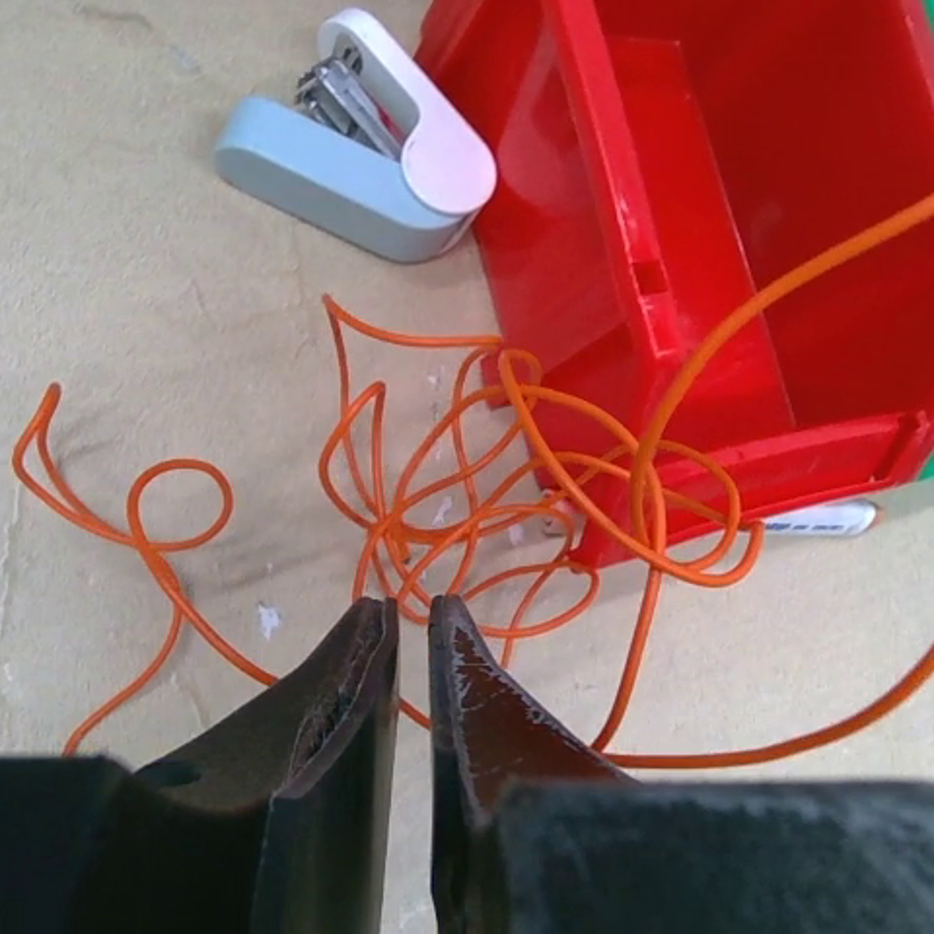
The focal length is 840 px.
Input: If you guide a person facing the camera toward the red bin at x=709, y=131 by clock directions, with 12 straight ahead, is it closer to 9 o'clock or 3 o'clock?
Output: 9 o'clock.
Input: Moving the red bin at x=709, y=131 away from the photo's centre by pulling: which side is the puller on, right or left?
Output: Right.
